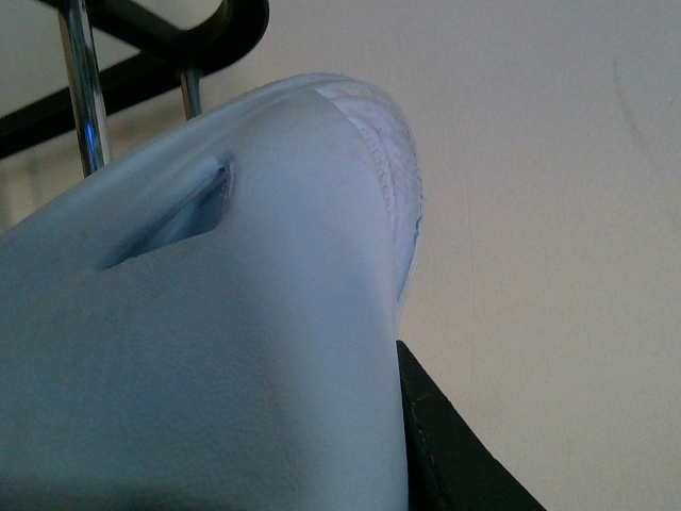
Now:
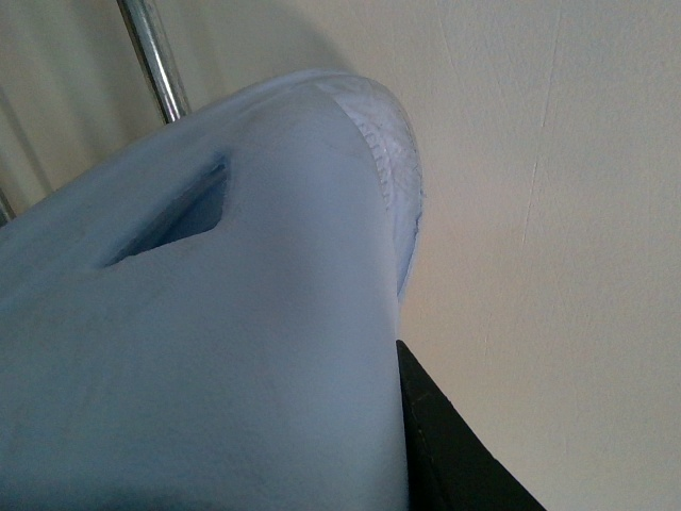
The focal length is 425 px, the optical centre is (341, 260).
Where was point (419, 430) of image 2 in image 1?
on the gripper
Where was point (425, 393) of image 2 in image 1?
on the gripper
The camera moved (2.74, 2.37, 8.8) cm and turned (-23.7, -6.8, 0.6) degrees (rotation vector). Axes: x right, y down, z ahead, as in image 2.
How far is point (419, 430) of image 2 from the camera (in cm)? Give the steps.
In image 1: it moves with the camera, so can't triangulate
Depth ≈ 6.9 cm
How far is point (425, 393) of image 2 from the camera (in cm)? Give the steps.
In image 1: it moves with the camera, so can't triangulate
Depth ≈ 7.7 cm
